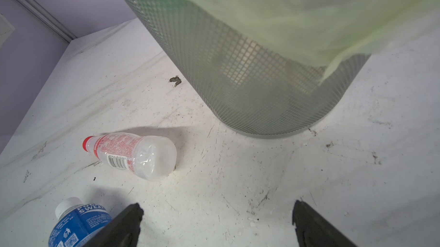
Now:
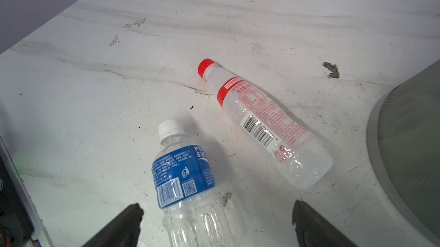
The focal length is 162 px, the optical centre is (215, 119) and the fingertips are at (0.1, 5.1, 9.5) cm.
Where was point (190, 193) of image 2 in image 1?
[72, 245]
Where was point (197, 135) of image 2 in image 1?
[104, 195]
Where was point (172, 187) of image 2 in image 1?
out of view
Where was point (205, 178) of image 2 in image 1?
[89, 224]
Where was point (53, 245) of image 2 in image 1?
out of view
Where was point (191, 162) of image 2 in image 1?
[72, 221]
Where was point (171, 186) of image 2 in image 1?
out of view
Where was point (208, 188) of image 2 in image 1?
[94, 230]
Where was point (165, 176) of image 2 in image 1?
out of view
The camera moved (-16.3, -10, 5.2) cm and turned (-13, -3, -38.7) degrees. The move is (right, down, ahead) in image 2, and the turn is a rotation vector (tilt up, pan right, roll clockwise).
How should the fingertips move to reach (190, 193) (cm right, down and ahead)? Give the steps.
Match in image 1: (72, 245)
Lens distortion: small
Without the rotation = (72, 245) rotated by (13, 3, 38.7) degrees = (65, 97)
Disparity in x = 65 - 190 = -125 px
Pixels from centre = 65 - 215 = -150 px
Depth = (focal length * move right - pixels from centre * move ahead) / disparity = (162 * (-16.3) - (-150) * 5.2) / (-125) = (-2640.6 - (-780)) / (-125) = -1860.6 / (-125) = 14.9 cm
Right of the camera: about -2.3 cm
Down from the camera: about 6.3 cm
Offset = (right, down, depth) - fingertips = (-2.3, 6.3, 14.9) - (0.1, 5.1, 9.5) = (-2.4, 1.2, 5.4) cm
Between the fingers? no
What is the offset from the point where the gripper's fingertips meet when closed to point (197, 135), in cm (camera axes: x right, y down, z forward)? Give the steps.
Match in image 1: (104, 195)
Lens distortion: small
Without the rotation = (104, 195) rotated by (13, 3, 38.7) degrees = (108, 79)
Disparity in x = 108 - 197 = -89 px
Pixels from centre = 108 - 215 = -107 px
Depth = (focal length * move right - pixels from centre * move ahead) / disparity = (162 * (-16.3) - (-107) * 5.2) / (-89) = (-2640.6 - (-556.4)) / (-89) = -2084.2 / (-89) = 23.4 cm
Right of the camera: about -2.5 cm
Down from the camera: about 2.1 cm
Offset = (right, down, depth) - fingertips = (-2.5, 2.1, 23.4) - (0.1, 5.1, 9.5) = (-2.6, -3.0, 13.9) cm
Between the fingers? no
